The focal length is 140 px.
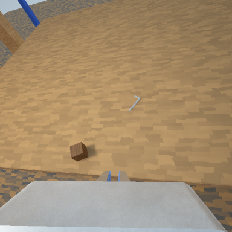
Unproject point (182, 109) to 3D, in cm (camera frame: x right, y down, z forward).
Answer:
(18.2, -1.7, 38.8)

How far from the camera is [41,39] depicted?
93.7cm

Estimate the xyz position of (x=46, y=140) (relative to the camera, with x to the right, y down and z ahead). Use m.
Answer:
(-0.218, 0.077, 0.460)

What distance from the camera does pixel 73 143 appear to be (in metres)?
0.425

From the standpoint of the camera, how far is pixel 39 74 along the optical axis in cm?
69.9

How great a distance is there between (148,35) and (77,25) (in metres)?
0.520

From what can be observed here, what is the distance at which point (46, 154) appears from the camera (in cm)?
43.0

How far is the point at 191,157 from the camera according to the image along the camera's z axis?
0.316m

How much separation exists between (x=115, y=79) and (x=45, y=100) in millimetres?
291

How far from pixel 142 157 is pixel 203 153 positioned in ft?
0.447

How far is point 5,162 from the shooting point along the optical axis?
457mm

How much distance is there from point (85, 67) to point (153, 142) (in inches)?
17.58

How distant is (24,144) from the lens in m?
0.477

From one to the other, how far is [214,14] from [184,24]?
12.6cm

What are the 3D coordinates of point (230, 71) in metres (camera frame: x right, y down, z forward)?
(0.341, -0.133, 0.414)

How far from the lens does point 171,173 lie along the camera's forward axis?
30.9cm

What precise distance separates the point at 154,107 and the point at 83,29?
0.714 meters

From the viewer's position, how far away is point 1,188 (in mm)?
1157
